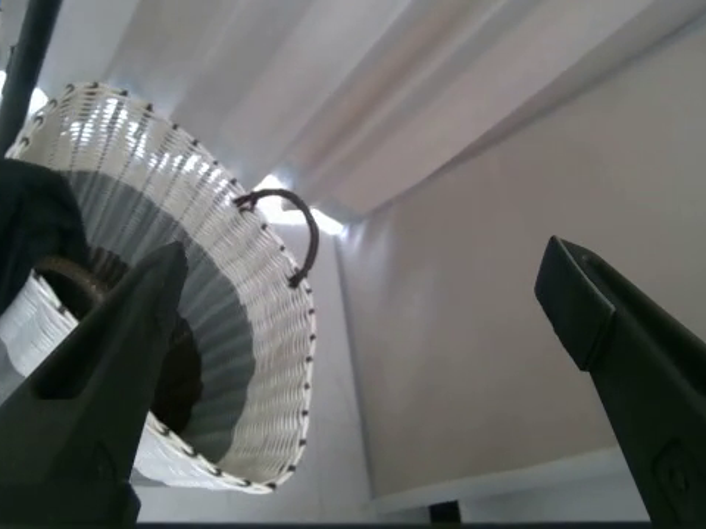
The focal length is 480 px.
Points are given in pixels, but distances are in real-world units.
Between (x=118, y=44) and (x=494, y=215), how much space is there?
2.807ft

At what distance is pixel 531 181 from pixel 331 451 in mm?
778

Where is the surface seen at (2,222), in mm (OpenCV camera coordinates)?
(-307, -37, 396)

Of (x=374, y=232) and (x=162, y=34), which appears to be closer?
(x=162, y=34)

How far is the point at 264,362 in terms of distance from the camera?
2.235 ft

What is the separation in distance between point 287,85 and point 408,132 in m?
0.311

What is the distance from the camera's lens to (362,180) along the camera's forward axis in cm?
125.7

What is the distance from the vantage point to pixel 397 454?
1090 millimetres

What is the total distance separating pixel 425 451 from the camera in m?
1.045

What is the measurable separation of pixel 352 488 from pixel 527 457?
0.440 metres

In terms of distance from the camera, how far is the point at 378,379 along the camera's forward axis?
3.906ft

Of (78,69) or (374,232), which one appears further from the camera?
(374,232)

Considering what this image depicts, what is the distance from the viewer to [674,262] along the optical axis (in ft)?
2.731

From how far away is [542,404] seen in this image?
0.916m

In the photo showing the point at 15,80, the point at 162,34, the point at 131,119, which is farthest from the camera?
the point at 162,34

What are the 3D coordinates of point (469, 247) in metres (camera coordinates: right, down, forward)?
(0.272, -0.040, 1.128)

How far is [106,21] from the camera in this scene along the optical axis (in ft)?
2.712

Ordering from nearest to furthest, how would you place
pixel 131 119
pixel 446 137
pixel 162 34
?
pixel 131 119 → pixel 162 34 → pixel 446 137

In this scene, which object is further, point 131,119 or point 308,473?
point 308,473

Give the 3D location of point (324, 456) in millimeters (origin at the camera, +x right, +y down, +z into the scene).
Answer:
(-68, 454, 1121)

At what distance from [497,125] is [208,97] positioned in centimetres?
67.1

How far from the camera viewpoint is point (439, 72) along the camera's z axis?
0.996 metres

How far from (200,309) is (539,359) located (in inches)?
25.42
